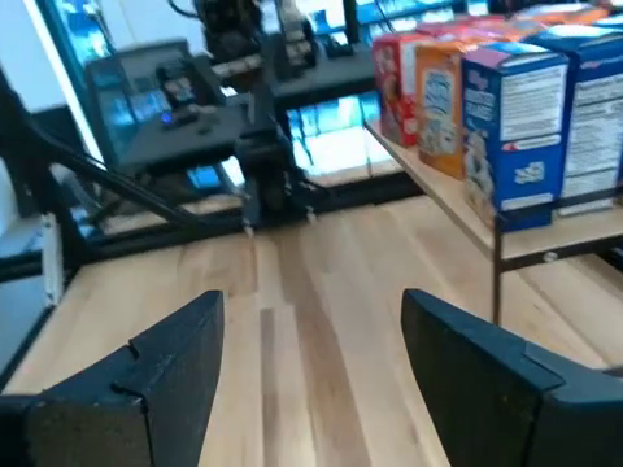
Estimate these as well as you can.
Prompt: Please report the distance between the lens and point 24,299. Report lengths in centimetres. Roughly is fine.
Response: Approximately 66 centimetres.

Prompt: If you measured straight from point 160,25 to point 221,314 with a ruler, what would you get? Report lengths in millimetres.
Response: Approximately 3386 millimetres.

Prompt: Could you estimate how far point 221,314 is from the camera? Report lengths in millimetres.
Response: Approximately 98 millimetres.

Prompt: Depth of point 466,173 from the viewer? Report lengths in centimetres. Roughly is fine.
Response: Approximately 36 centimetres.

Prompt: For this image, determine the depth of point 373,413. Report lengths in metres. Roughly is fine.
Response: Approximately 0.38 metres.

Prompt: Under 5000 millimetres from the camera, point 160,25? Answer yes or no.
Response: Yes.

